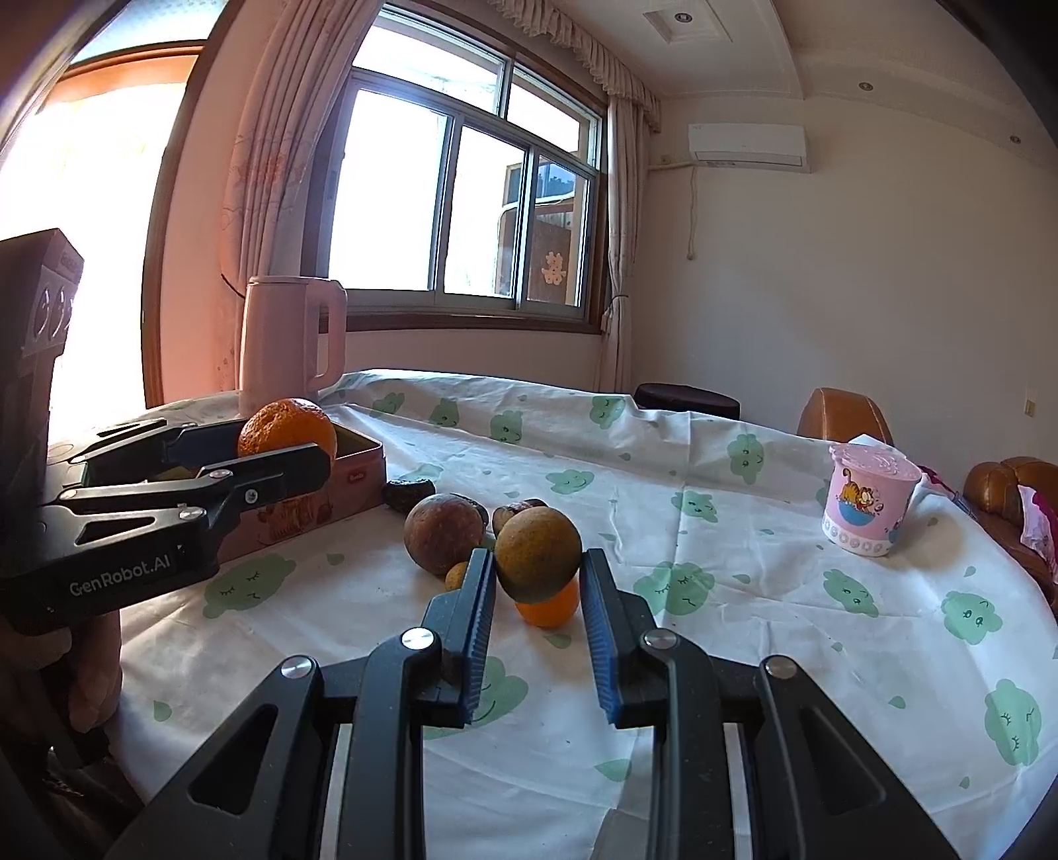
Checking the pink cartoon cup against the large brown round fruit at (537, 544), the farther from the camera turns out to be the pink cartoon cup.
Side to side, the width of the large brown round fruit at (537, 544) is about 2.7 cm.
